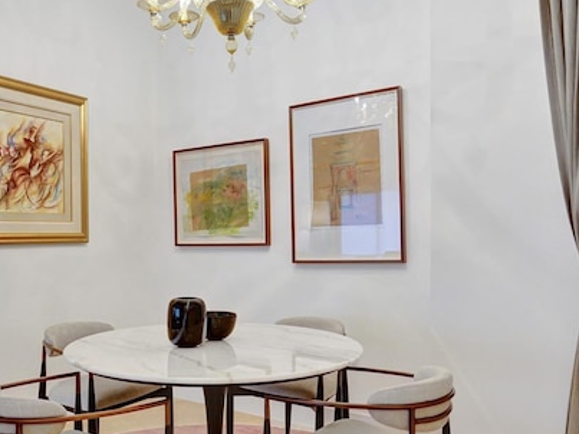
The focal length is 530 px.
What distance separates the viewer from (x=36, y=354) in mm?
3208

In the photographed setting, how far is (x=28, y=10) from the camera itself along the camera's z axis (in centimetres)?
330

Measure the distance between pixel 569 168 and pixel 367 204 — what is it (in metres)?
1.13

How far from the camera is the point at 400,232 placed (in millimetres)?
3135

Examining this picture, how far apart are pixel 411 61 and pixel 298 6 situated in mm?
1203

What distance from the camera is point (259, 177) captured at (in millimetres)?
3695

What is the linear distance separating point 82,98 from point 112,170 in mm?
549

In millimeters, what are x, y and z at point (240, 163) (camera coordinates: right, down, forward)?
(-355, -380, 3782)

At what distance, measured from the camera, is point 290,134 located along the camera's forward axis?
3554 millimetres

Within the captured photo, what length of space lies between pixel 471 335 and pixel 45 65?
305 cm

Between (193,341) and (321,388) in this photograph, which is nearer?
(193,341)

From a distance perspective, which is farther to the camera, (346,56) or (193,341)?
(346,56)

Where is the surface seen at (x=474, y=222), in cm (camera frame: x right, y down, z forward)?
(91, 3, 274)

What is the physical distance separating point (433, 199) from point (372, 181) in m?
0.48

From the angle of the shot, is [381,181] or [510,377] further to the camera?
[381,181]

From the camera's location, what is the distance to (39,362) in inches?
127

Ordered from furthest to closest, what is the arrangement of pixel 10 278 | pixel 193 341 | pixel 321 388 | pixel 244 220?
1. pixel 244 220
2. pixel 10 278
3. pixel 321 388
4. pixel 193 341

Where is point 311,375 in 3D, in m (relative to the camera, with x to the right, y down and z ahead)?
(0.07, 0.51, 1.67)

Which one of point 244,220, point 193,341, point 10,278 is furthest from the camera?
point 244,220

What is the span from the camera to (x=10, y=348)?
305 cm

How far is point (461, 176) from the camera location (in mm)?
2788

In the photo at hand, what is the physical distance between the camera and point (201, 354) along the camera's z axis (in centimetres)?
191

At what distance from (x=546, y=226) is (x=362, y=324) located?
3.81 feet
